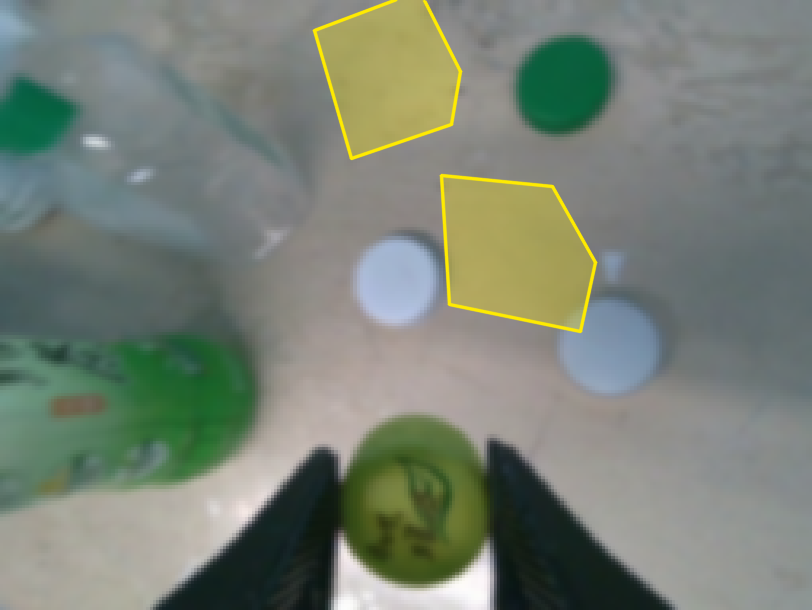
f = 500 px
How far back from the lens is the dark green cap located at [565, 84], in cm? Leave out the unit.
20.9
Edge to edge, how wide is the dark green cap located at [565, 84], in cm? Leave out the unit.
3.9
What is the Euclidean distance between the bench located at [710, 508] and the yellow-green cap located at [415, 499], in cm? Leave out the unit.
15.3
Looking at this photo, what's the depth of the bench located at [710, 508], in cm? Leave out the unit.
18.5
